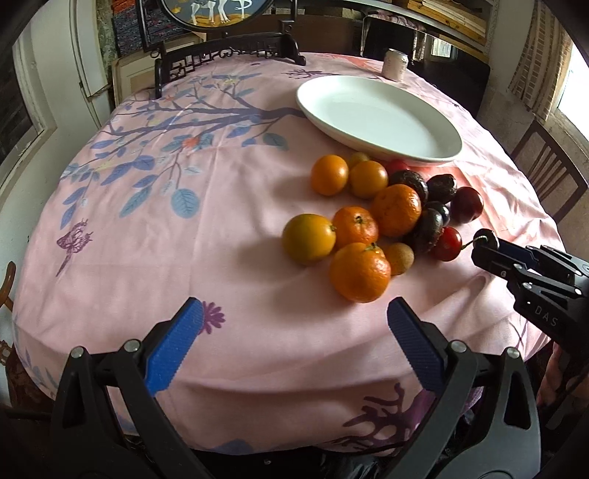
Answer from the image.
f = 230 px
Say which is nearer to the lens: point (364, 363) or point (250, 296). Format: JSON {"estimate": "point (364, 363)"}
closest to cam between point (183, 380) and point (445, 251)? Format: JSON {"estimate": "point (183, 380)"}
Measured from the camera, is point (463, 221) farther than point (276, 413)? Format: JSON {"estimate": true}
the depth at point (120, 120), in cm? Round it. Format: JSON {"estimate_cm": 31}
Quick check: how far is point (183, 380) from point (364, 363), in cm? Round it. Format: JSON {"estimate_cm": 11}
